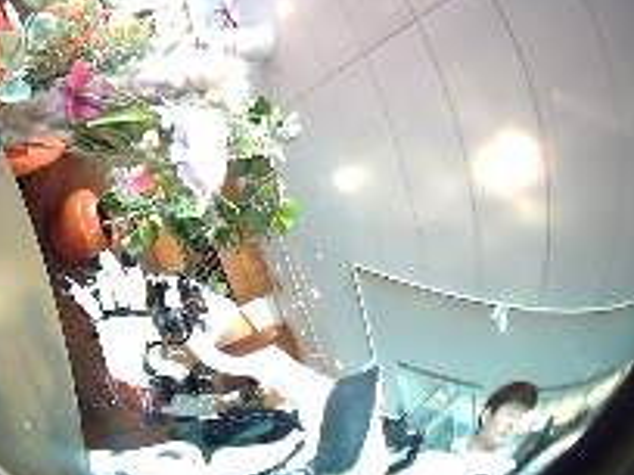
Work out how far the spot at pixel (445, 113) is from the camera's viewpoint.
approximately 1.45 meters
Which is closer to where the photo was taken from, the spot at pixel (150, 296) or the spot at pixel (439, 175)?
the spot at pixel (150, 296)
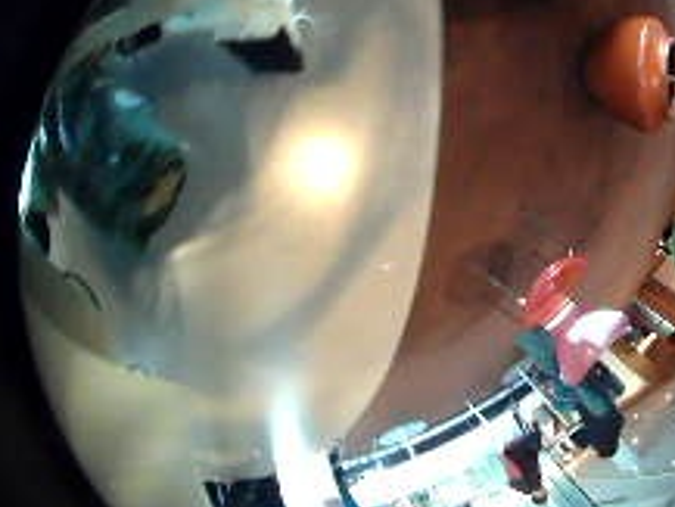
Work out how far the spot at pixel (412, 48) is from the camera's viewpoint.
approximately 0.07 meters
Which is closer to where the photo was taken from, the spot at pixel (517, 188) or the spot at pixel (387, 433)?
the spot at pixel (517, 188)
